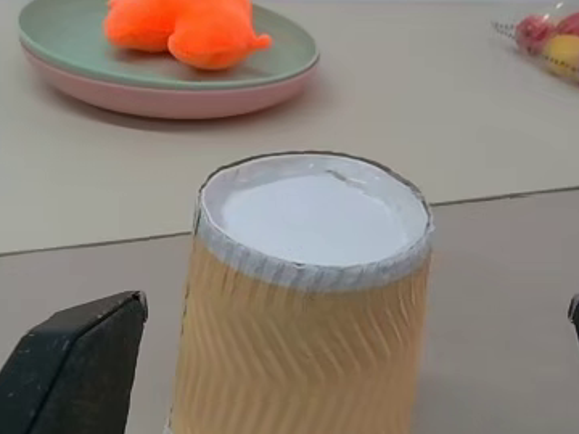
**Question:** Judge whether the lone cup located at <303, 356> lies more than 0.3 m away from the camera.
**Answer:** no

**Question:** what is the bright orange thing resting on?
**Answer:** it's sitting on the stacked green and pink plates.

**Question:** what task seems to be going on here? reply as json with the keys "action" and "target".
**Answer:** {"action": "probably lining up to grasp", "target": "tan ridged cylinder with a white top"}

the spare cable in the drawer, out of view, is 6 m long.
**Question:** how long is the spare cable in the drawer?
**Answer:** 6 m long

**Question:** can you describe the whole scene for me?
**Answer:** a tan, ridged cylinder with a white top stands on a light surface, with dark gripper fingers on either side of it. behind it there's a soft orange object on a pale green plate stacked on a pink one. a clear bag with red and yellow things in it is at the top right.

